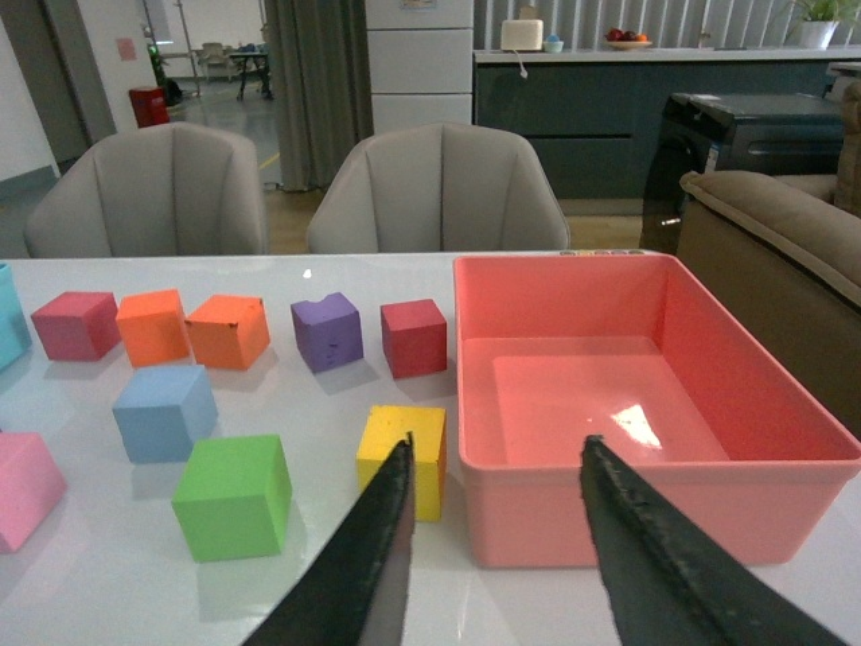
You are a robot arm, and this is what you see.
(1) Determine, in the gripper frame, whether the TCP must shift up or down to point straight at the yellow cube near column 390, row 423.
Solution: down
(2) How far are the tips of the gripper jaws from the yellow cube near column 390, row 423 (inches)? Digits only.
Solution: 12.5
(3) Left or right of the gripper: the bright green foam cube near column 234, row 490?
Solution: left
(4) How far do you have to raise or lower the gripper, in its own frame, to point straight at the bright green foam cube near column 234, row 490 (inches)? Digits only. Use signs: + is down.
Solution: 7.9
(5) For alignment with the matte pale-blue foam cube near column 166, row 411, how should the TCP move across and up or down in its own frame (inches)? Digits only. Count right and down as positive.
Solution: (-8.9, 8.1)
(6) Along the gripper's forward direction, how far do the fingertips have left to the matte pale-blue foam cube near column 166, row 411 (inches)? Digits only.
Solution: 10.5
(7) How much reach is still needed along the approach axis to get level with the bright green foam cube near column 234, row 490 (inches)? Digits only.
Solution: 7.0
